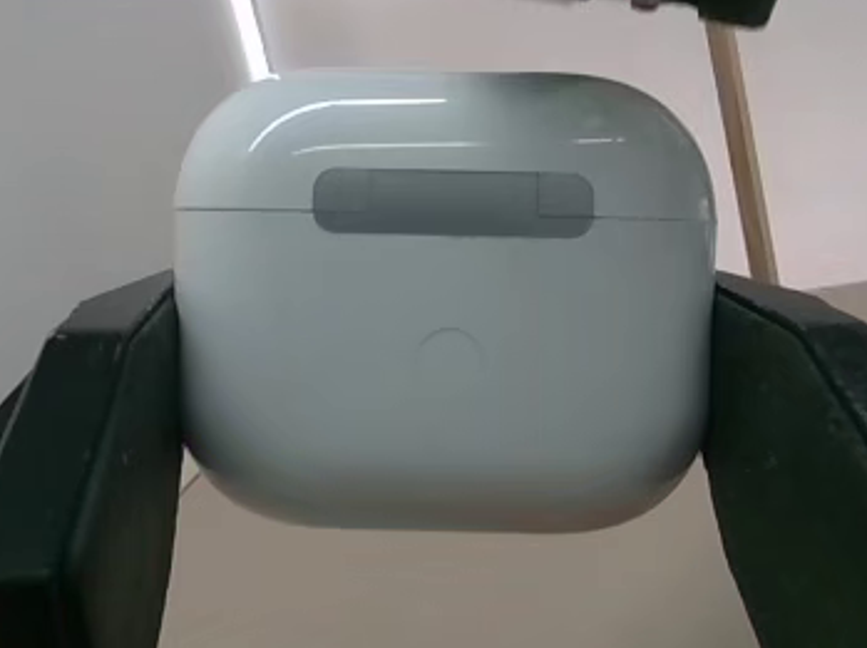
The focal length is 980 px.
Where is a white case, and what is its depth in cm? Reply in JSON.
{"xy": [448, 274], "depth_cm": 8.7}
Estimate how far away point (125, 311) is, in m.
0.09
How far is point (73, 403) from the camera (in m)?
0.07
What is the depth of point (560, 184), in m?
0.09
